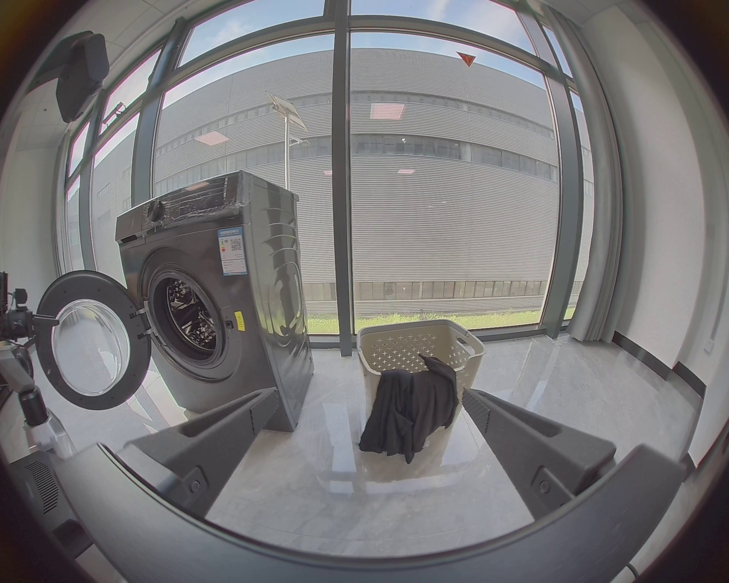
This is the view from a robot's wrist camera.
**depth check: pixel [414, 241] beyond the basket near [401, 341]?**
Yes.

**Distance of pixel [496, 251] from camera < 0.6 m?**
No.

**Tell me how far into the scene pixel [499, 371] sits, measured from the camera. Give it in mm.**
893 mm.

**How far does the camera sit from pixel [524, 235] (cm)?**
103.4 cm.

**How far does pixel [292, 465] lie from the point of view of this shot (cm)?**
49.6 cm.

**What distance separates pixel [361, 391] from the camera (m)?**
0.848 m.

